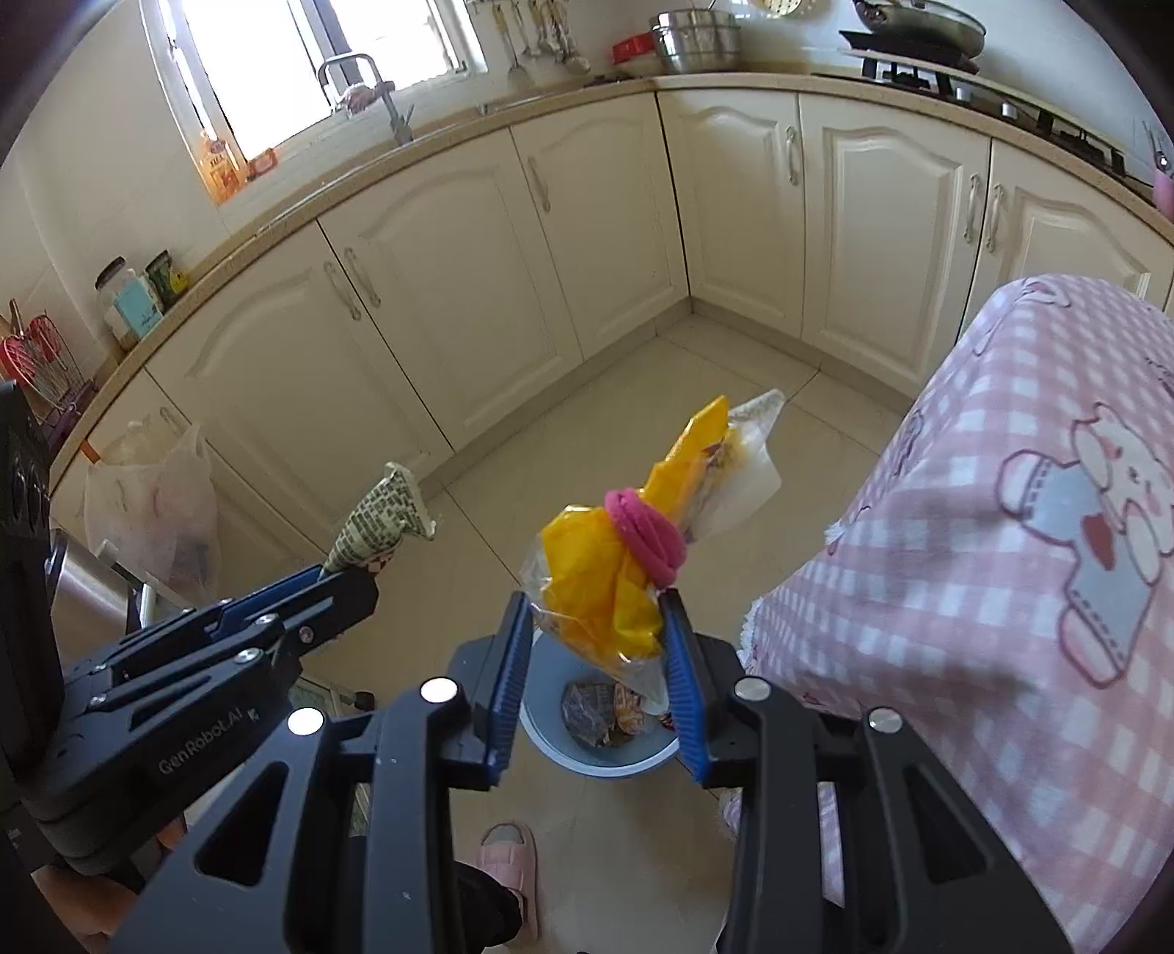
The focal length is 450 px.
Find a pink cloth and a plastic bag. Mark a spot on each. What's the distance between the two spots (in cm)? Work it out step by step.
Pink cloth: at (646, 531), depth ≈ 11.4 cm
Plastic bag: at (588, 588), depth ≈ 11.2 cm
Gap in the image plane ≈ 2.0 cm
Depth gap = 11.4 − 11.2 = 0.2 cm
Straight-line distance = √(gap in the image plane² + depth gap²) = √(2.0² + 0.2²) = 2.0 cm
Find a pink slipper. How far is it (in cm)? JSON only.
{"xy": [511, 862], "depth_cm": 54.7}
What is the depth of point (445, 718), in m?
0.072
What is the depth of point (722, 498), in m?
0.125
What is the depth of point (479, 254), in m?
0.851
